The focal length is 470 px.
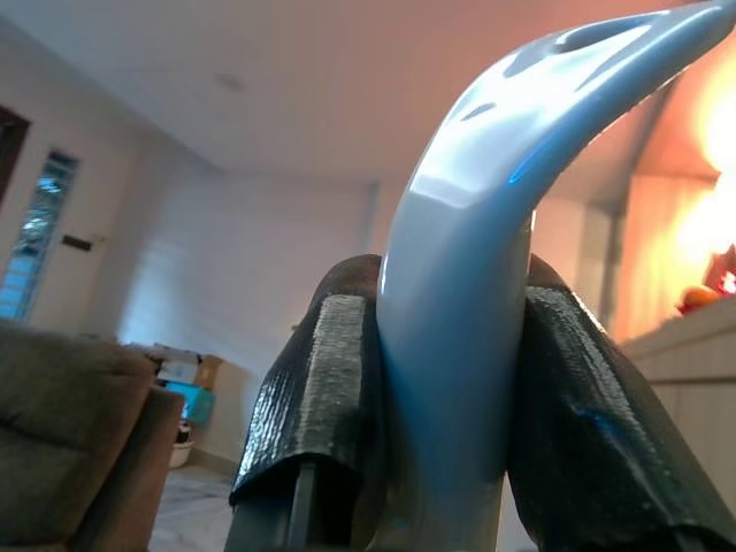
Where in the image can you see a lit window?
(30,240)

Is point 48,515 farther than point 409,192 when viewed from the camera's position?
Yes

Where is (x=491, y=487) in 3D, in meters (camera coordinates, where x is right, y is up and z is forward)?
(0.019, -0.034, 0.073)

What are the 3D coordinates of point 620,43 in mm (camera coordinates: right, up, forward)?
(34, 30, 62)

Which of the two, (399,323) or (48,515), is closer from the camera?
(399,323)

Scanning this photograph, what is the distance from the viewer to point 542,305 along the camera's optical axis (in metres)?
0.066

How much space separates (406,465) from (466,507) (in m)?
0.012

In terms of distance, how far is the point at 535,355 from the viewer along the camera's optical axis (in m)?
0.063

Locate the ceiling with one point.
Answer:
[231,79]

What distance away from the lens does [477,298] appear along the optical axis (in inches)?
2.37

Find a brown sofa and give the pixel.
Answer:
(70,450)

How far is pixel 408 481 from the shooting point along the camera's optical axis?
71 mm

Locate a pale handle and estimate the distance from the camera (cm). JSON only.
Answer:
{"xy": [461, 298], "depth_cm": 6.0}

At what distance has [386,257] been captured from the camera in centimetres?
6.6

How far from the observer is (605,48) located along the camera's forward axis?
0.063 meters

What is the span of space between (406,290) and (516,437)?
0.026 metres

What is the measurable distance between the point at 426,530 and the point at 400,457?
0.021 meters

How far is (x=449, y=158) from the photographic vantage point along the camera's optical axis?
65 mm

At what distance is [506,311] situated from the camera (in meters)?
0.061

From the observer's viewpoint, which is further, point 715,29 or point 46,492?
point 46,492
